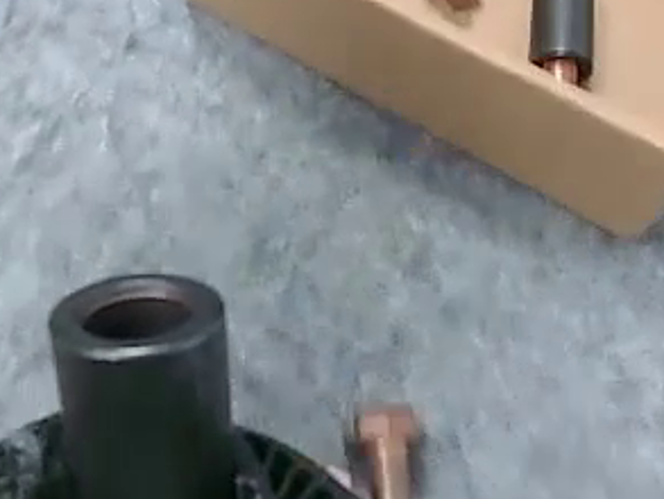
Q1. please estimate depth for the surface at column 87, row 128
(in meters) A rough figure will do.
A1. 0.29

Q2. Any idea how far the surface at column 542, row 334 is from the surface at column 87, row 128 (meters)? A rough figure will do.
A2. 0.14

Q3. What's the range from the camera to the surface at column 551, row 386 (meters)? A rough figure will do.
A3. 0.27

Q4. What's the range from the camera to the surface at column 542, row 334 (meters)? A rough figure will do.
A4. 0.28

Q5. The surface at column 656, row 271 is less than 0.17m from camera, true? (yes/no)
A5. no

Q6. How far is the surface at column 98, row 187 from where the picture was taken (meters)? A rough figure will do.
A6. 0.28

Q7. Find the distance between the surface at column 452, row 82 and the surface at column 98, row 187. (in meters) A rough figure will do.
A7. 0.10

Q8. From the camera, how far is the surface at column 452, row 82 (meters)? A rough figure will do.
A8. 0.28

